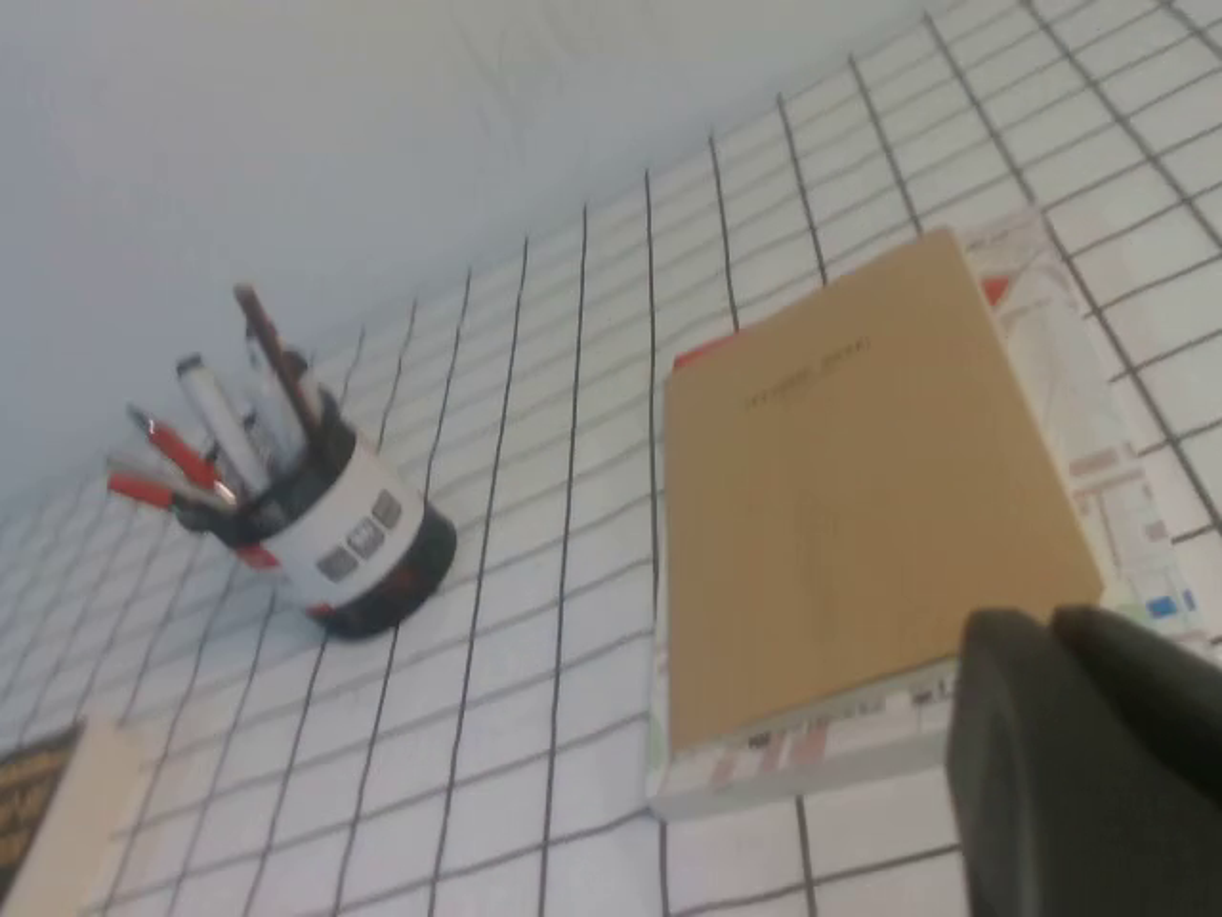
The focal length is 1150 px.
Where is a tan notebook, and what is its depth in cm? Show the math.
Position in the image: (863, 486)
Edges: (669, 557), (1029, 410)
Apparent span = sqrt((1029 - 669)^2 + (557 - 410)^2) = 389 px
Physical span ≈ 13.9 cm
Depth = focal length * physical span / apparent span = 1150 * 13.9 / 389 = 41.1 cm
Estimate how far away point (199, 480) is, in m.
0.556
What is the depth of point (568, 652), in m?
0.471
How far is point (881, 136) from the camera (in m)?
0.621
